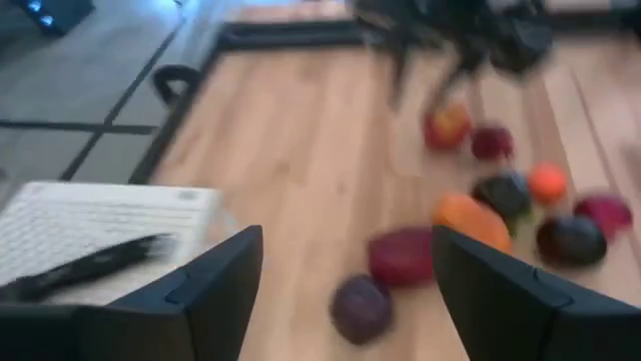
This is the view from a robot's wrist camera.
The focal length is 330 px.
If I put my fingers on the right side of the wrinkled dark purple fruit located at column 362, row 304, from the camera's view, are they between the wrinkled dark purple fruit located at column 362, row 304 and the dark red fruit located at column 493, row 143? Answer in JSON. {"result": "yes"}
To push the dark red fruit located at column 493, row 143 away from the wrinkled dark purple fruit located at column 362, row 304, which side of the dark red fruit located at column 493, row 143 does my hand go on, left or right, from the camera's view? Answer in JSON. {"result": "left"}
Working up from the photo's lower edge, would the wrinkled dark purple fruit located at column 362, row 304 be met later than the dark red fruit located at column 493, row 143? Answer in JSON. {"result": "no"}
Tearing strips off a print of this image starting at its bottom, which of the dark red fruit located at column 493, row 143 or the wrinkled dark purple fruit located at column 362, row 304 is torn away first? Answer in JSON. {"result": "the wrinkled dark purple fruit"}
